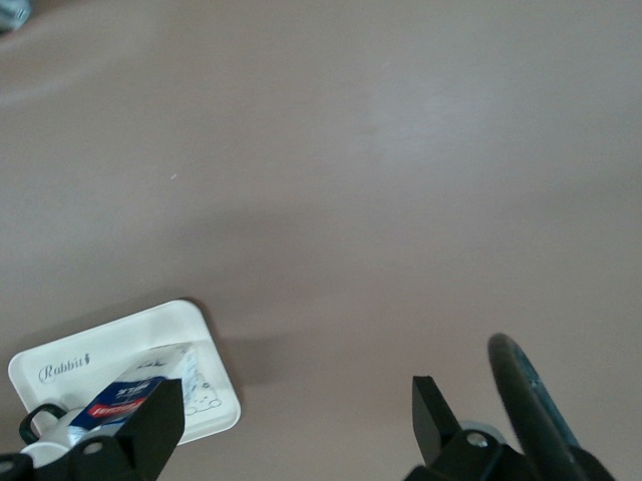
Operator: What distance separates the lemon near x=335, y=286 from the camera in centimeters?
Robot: This image doesn't seem to have a lemon in it.
